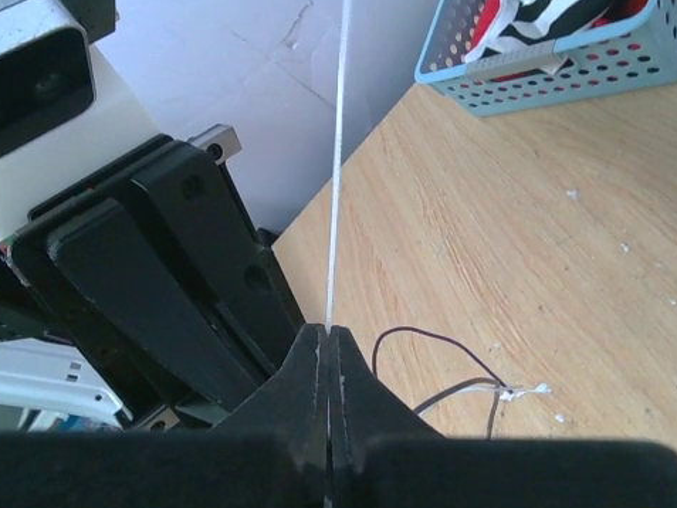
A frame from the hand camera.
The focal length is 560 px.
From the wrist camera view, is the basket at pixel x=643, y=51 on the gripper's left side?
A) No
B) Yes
A)
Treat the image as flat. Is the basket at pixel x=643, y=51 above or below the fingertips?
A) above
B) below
A)
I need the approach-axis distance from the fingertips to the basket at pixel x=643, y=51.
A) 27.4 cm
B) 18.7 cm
A)
